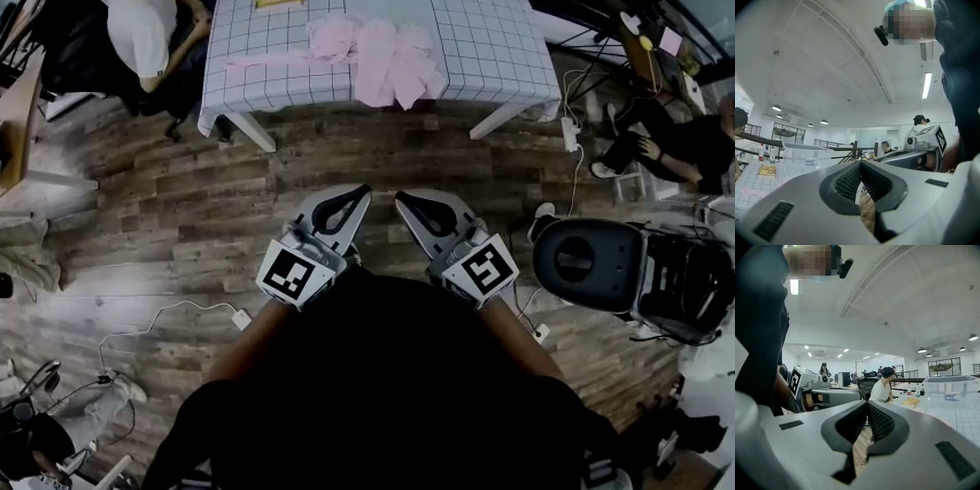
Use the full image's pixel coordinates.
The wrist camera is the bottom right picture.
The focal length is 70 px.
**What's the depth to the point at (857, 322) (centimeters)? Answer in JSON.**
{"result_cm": 278.5}

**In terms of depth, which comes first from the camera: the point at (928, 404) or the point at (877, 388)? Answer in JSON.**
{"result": "point at (928, 404)"}

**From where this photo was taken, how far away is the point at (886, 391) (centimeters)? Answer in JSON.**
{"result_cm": 107.7}

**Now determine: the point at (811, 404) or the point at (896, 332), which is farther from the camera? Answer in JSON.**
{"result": "point at (896, 332)"}

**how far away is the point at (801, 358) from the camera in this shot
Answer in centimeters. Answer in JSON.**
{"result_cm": 537.2}

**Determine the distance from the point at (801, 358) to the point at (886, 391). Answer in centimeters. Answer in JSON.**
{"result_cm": 684.6}

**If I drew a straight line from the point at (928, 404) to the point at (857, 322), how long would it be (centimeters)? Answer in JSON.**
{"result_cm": 336.7}

